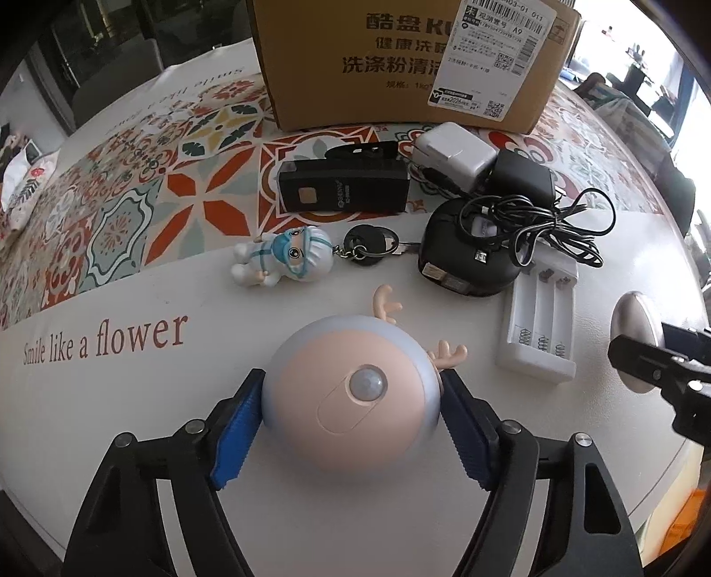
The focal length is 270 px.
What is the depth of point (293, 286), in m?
0.14
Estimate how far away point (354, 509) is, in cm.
10.1
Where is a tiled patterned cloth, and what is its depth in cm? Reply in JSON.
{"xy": [186, 181], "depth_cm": 17.3}
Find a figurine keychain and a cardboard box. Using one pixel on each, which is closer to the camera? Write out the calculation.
Figurine keychain: at (300, 253), depth ≈ 11.8 cm
Cardboard box: at (302, 83), depth ≈ 13.8 cm
Compare the depths: 11.8 < 13.8
Answer: figurine keychain
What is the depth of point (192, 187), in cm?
17.0
